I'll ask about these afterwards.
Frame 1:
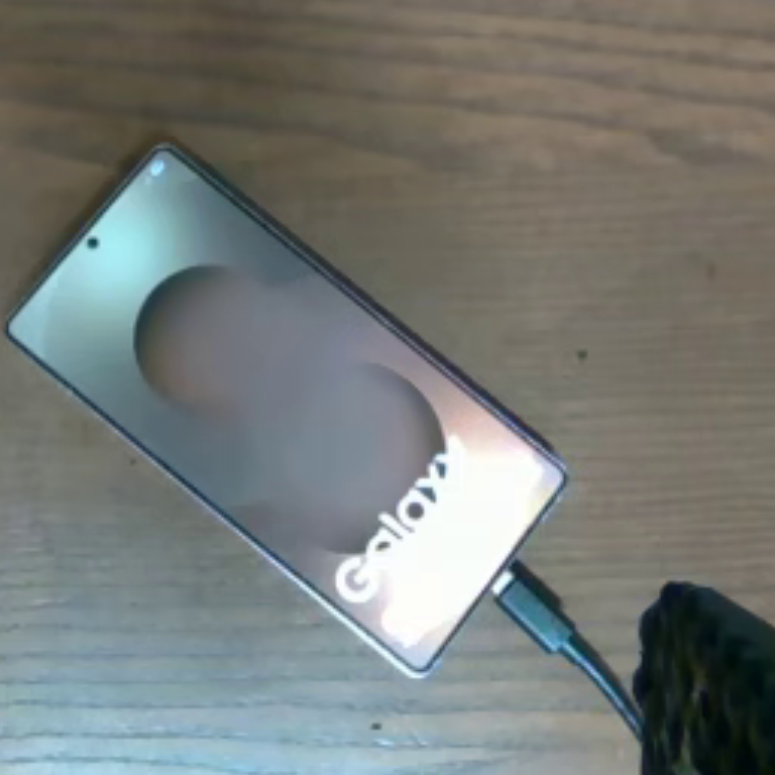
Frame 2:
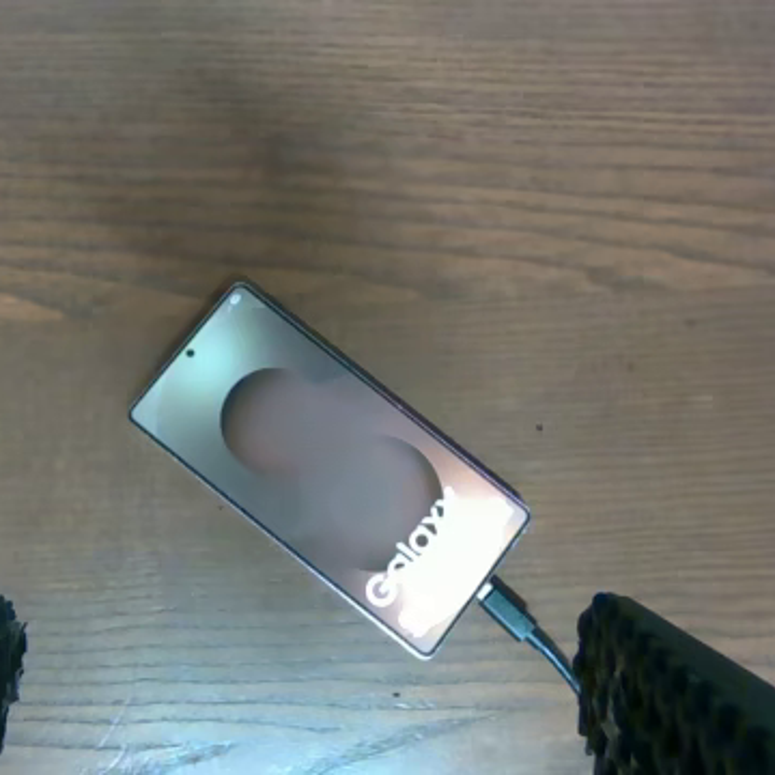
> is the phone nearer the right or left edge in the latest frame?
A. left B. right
A.
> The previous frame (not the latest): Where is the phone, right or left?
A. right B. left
B.
